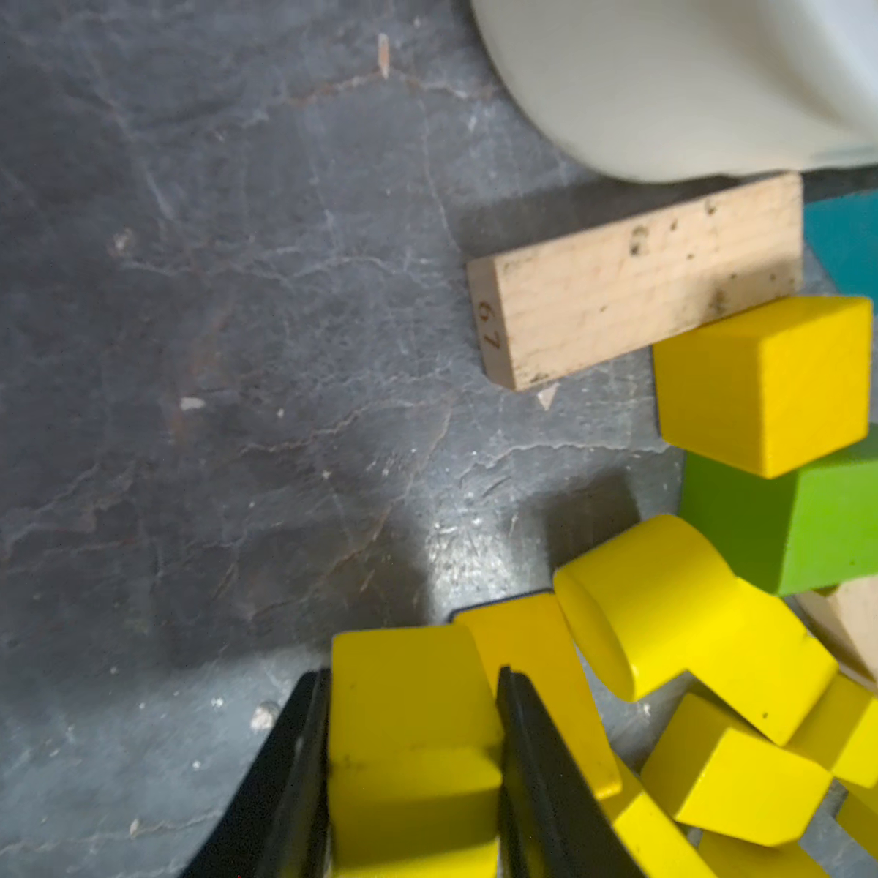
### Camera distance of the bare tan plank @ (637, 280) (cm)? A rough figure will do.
Somewhere near 10 centimetres.

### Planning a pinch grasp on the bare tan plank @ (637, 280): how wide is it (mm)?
Looks like 24 millimetres.

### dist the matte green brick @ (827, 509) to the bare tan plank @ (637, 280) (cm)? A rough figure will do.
Somewhere around 6 centimetres.

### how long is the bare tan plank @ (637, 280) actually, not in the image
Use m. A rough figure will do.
That's around 0.08 metres.

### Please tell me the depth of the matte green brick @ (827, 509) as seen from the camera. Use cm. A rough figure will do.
Roughly 11 centimetres.

